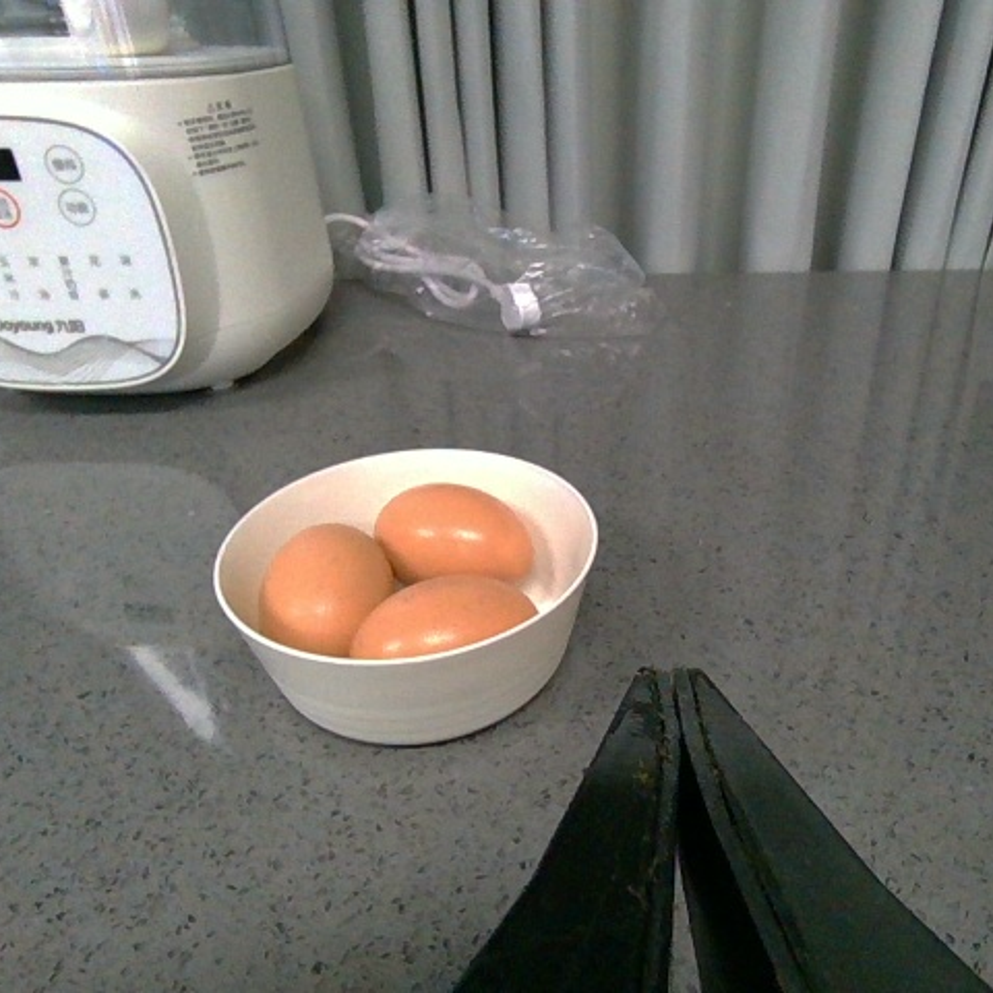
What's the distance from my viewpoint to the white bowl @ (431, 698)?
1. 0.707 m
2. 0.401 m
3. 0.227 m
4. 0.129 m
3
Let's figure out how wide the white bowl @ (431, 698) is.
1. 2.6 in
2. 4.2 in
2
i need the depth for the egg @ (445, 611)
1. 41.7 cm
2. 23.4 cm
2
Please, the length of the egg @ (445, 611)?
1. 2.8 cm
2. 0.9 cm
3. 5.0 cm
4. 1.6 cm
3
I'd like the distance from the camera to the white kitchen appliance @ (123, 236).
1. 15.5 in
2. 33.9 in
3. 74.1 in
1
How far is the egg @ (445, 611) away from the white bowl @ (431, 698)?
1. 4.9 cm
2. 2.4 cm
2
